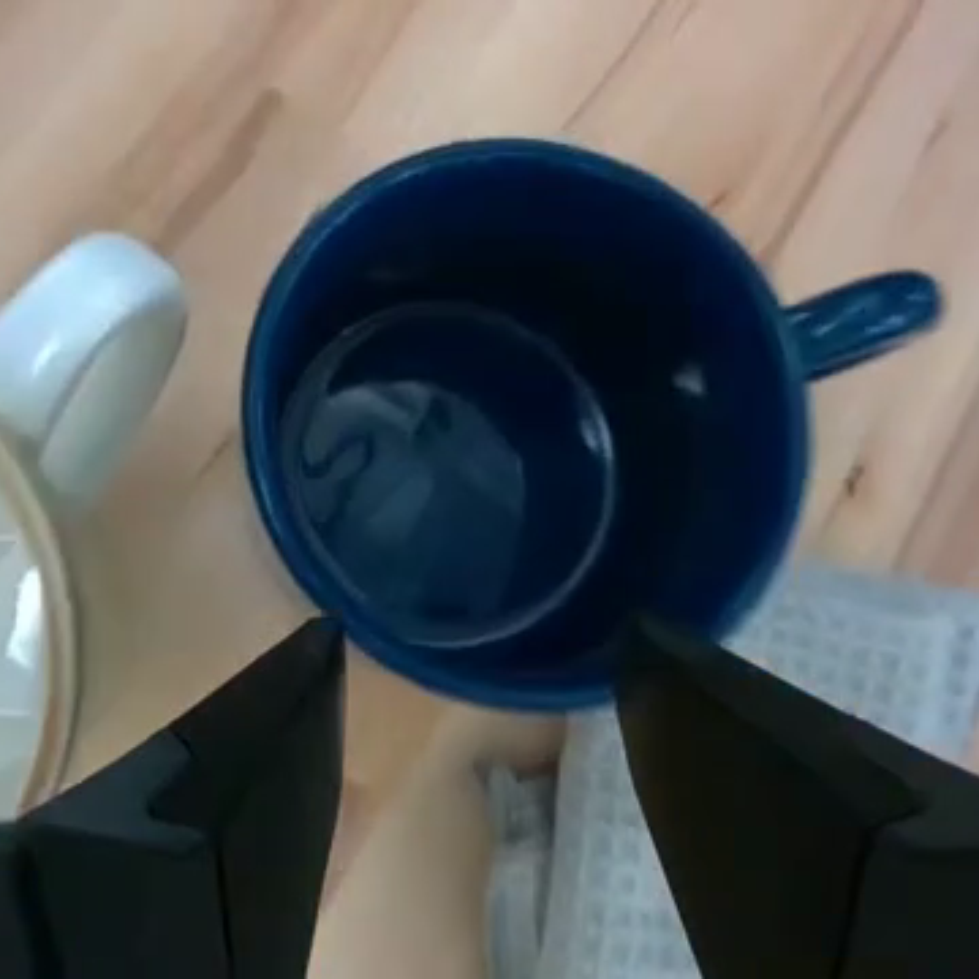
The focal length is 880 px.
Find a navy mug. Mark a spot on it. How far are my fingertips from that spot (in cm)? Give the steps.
Where the fingertips would meet: pixel (476, 651), depth: about 11.0 cm
Navy mug: pixel (523, 409), depth: about 21.4 cm
Ahead = object depth - fingertip depth = 21.4 - 11.0 = 10.4 cm
Right of the fingertips: about 2.1 cm
Down from the fingertips: about -4.0 cm
Distance = sqrt(ahead^2 + right^2 + down^2) = sqrt(10.4^2 + 2.1^2 + (-4.0)^2) = 11.3 cm
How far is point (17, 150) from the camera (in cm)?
22.4
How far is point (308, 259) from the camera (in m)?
0.147
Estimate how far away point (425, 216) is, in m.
0.164
